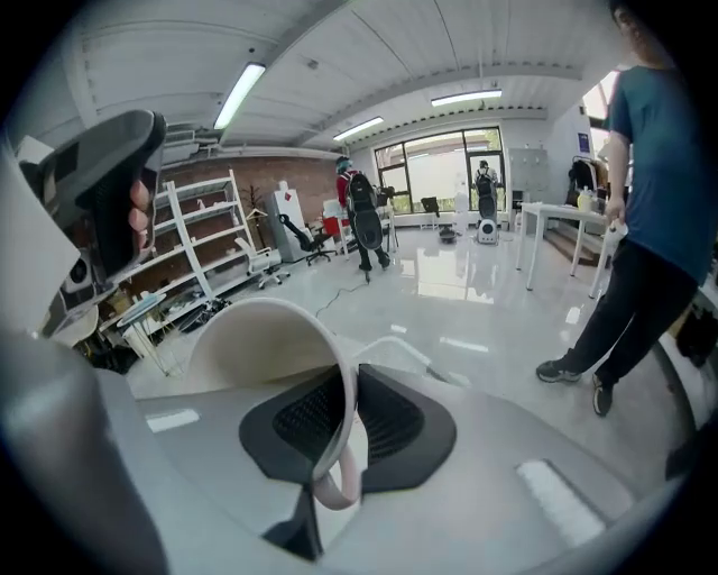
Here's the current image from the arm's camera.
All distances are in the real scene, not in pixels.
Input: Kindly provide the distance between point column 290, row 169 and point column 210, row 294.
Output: I get 11 ft.
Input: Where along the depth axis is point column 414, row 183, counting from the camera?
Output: Looks like 14 ft.
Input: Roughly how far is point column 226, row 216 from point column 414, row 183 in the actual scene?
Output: Around 16 ft.
